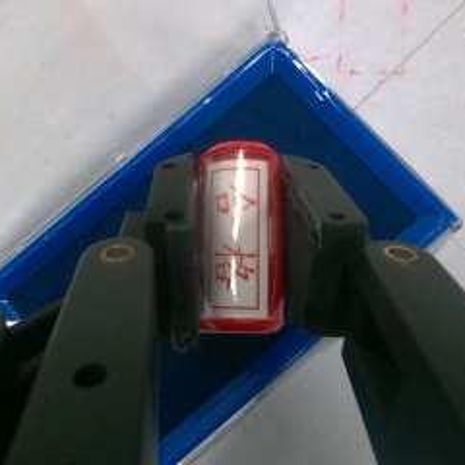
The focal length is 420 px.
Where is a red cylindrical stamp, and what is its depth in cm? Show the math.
Pixel: (239, 165)
Endpoints: (240, 142), (240, 330)
Apparent span = 330 − 142 = 188 px
True span ≈ 4.6 cm
Depth = focal length × true span ÷ apparent span = 420 × 4.6 ÷ 188 = 10.3 cm
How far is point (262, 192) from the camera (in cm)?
10.3
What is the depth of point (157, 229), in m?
0.09
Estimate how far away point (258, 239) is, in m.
0.10
